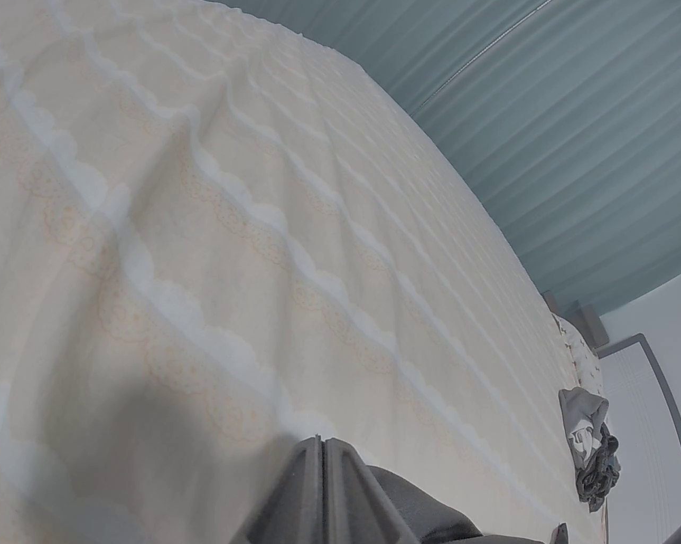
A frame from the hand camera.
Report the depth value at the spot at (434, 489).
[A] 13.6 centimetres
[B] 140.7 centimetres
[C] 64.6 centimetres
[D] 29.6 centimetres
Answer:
A
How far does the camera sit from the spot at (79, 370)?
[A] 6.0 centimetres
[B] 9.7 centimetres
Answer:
A
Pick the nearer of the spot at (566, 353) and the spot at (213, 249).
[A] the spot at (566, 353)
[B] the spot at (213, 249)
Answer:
B
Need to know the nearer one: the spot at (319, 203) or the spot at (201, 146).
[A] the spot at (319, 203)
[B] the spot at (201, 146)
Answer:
B
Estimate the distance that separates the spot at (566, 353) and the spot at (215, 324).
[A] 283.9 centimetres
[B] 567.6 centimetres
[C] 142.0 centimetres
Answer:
C
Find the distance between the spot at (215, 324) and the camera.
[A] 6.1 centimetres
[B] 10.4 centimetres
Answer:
B
